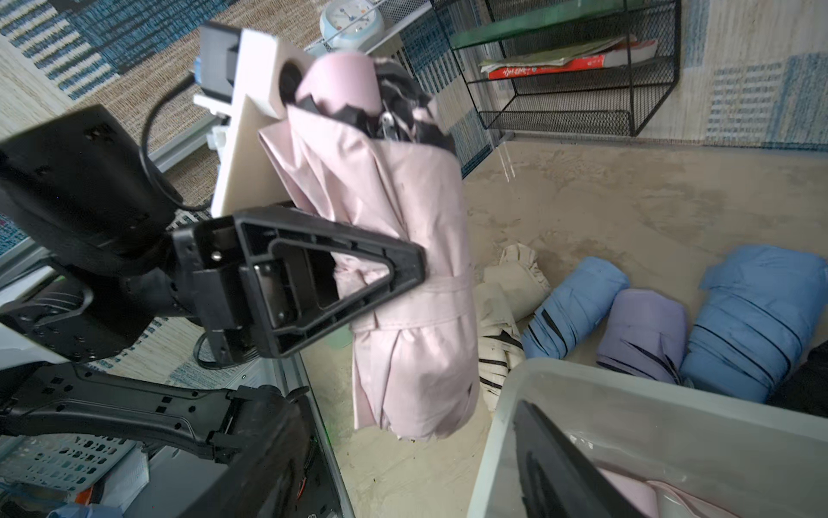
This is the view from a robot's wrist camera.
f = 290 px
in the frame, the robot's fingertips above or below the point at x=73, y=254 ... below
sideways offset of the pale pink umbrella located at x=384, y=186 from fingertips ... left 1.1 cm
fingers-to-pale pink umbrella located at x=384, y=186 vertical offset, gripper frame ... up 5.9 cm
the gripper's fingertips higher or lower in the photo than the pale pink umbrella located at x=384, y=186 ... lower
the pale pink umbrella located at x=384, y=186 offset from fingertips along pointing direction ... 5.3 cm
